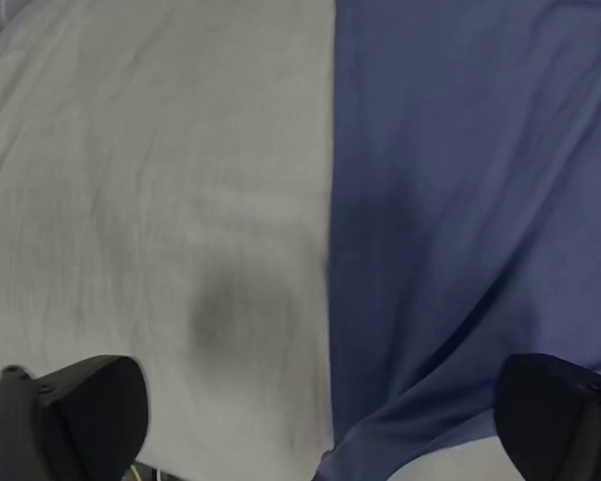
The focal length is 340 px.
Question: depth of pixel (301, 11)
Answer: From the look of it, pixel (301, 11) is 10.1 inches from the camera.

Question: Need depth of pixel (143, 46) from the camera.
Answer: The z-distance from the camera to pixel (143, 46) is 11.0 inches.

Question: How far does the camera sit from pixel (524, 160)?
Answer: From the look of it, pixel (524, 160) is 6.6 inches from the camera.

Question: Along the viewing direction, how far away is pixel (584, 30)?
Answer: Along the camera's viewing axis, pixel (584, 30) is 8.0 inches out.

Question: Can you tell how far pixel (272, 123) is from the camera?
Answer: The estimated depth of pixel (272, 123) from the camera is 8.1 inches.

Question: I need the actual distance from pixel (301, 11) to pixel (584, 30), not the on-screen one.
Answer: The actual distance between pixel (301, 11) and pixel (584, 30) is close to 11.4 inches.

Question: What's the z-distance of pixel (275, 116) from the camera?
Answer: In camera coordinates, pixel (275, 116) has a depth of 8.1 inches.

